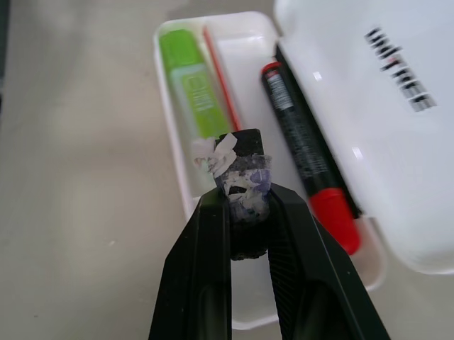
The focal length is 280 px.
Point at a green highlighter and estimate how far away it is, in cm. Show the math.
Pixel: (188, 76)
Edges: (174, 92), (209, 77)
Apparent span = √((209 - 174)² + (92 - 77)²) = 38 px
Real span ≈ 2.5 cm
Distance = focal length · real span / apparent span = 280 · 2.5 / 38 = 18.4 cm
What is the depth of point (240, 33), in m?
0.214
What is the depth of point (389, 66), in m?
0.143
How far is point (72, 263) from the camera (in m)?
0.145
